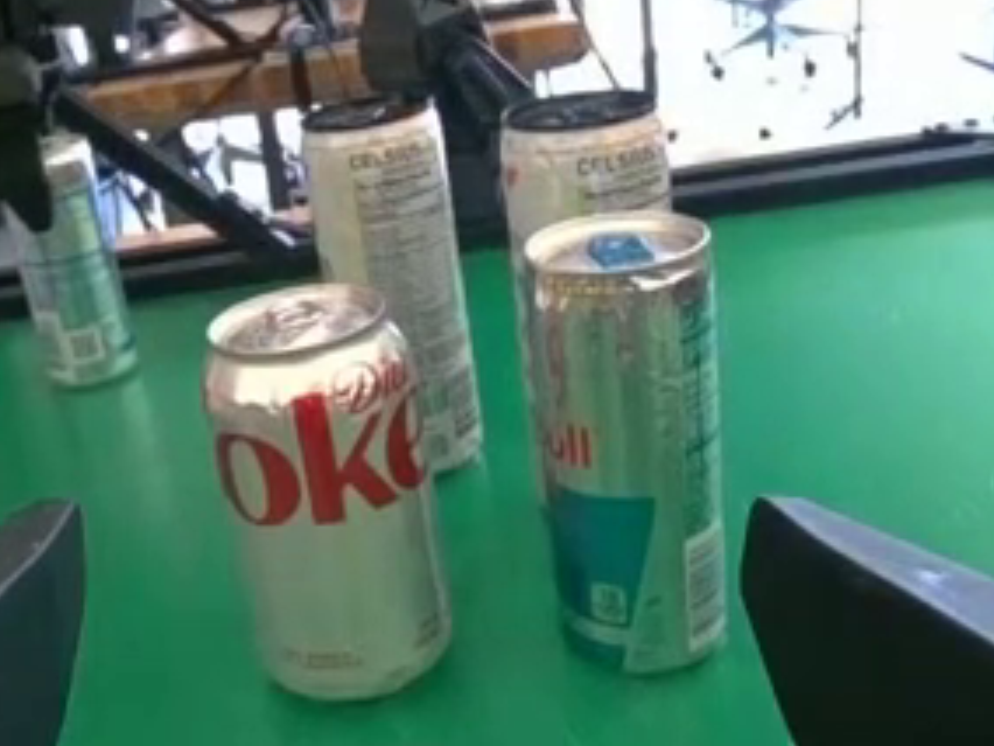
- Does the silver Diet Coke can located at (313, 387) have a width larger than 100 millimetres? Write 1 for yes and 0 for no.
= 0
- What is the real-world size of the silver Diet Coke can located at (313, 387) at its longest in mm? Leave out the unit.
= 133
- Is the blue-tabbed can located at (614, 264)'s width under 30 millimetres? Write 1 for yes and 0 for no.
= 0
- What is the longest dimension of the blue-tabbed can located at (614, 264) in mm? Leave out the unit.
= 143
- How far into the scene is the silver Diet Coke can located at (313, 387), counting from the camera in mm? Leave out the unit.
= 328
- The silver Diet Coke can located at (313, 387) to the blue-tabbed can located at (614, 264), how far in mm? Leave out the unit.
= 91
